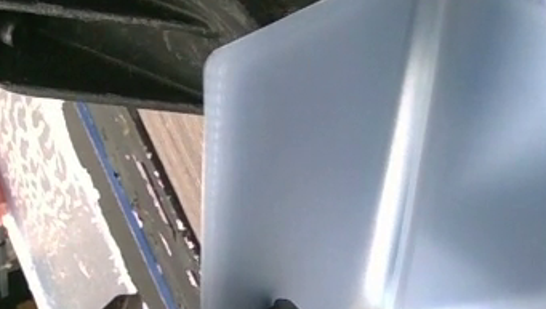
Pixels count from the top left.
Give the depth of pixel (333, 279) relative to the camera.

It's 0.160 m away.

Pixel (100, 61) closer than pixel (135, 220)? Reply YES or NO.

YES

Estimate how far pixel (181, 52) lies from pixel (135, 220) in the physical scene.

Around 0.243 m.

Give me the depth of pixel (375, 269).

0.172 m or so.

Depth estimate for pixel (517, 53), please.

It's 0.132 m away.

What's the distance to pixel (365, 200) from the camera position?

That's 0.156 m.

